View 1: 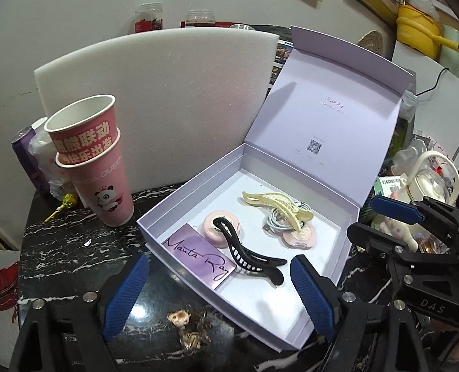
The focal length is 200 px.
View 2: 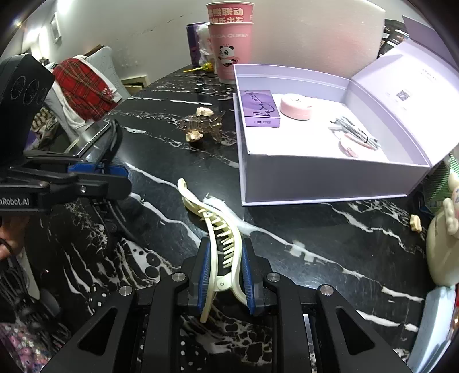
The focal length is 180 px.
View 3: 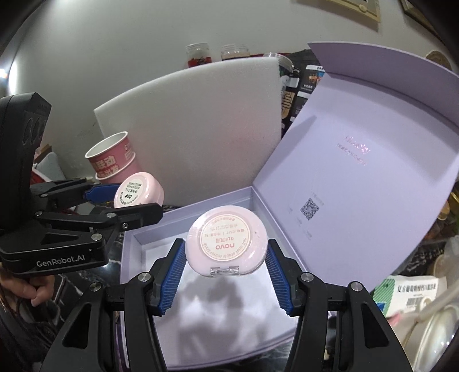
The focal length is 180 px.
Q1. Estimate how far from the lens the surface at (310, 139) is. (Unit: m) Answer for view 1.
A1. Roughly 0.295 m

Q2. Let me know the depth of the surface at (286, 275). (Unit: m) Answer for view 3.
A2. Roughly 0.076 m

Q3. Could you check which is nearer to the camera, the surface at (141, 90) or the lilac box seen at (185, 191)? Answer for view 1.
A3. The surface at (141, 90)

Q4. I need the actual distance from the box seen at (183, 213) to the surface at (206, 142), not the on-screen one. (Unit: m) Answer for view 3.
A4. Roughly 0.118 m

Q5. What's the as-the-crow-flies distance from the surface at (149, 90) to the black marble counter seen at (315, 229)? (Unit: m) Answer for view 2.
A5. Roughly 0.427 m

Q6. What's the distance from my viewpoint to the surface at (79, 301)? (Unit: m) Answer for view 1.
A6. Roughly 0.056 m

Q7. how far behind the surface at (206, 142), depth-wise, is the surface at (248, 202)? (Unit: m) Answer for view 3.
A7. Roughly 0.044 m

